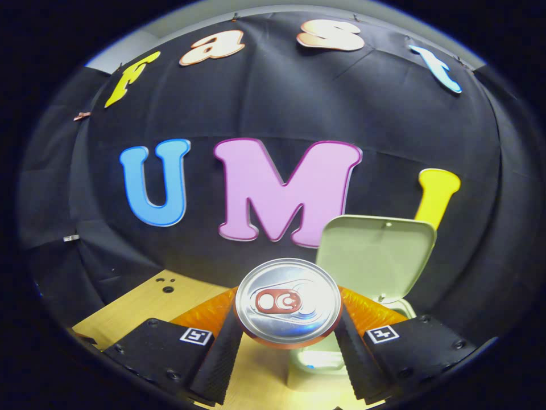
### ok so the spot at pixel [325, 265] and the spot at pixel [246, 189], which one is further away from the camera in this shot
the spot at pixel [246, 189]

### ok so the spot at pixel [272, 243] and the spot at pixel [269, 286], which one is further away from the camera in this shot
the spot at pixel [272, 243]

### ok so the spot at pixel [170, 188] and the spot at pixel [302, 78], which one is further away from the camera in this shot
the spot at pixel [170, 188]

### Now find how far the spot at pixel [269, 286] is from the spot at pixel [302, 78].
roughly 48.3 centimetres

### what is distance of the spot at pixel [192, 214] to the camera
roughly 51.3 centimetres

